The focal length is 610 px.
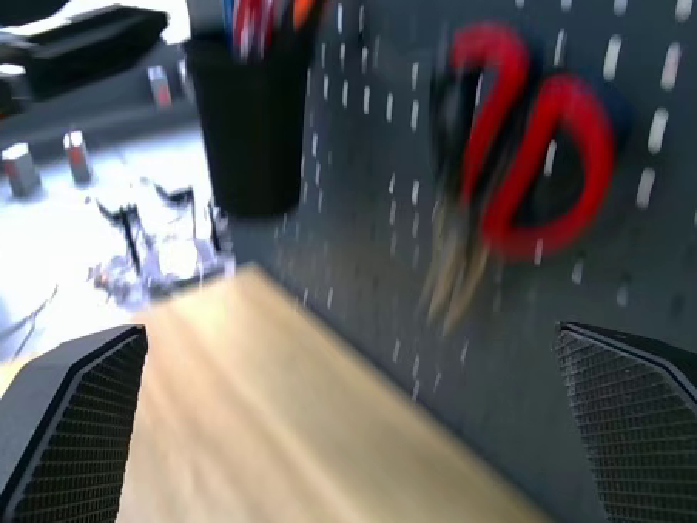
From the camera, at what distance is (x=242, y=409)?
0.483 m

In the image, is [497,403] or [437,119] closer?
[437,119]

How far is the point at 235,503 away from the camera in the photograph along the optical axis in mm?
406

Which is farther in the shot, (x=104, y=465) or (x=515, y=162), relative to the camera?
(x=515, y=162)

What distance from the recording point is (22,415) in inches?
2.61

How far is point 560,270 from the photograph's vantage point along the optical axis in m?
0.288

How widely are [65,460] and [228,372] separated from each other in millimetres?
467

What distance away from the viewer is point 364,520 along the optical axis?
38.7cm

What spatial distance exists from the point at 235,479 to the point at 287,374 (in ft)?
0.373

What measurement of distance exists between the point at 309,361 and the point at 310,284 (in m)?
0.079

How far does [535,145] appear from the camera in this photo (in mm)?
240

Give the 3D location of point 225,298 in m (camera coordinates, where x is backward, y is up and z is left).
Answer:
(-0.623, -0.039, 0.127)

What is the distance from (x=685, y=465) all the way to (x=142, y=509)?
0.406m

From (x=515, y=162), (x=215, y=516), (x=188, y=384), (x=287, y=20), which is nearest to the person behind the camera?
(x=515, y=162)

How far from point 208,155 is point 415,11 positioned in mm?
157

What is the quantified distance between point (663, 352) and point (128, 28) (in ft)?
0.895

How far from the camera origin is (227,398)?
495 millimetres

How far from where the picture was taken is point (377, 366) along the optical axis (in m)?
0.510

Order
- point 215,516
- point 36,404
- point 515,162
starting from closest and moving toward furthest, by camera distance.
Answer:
point 36,404
point 515,162
point 215,516

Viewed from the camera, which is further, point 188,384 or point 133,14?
point 188,384

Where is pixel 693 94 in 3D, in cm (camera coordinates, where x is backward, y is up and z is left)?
(-21.0, 5.4, -11.1)

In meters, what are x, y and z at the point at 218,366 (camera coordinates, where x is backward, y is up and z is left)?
(-0.532, -0.094, 0.116)

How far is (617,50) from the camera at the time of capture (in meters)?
0.225
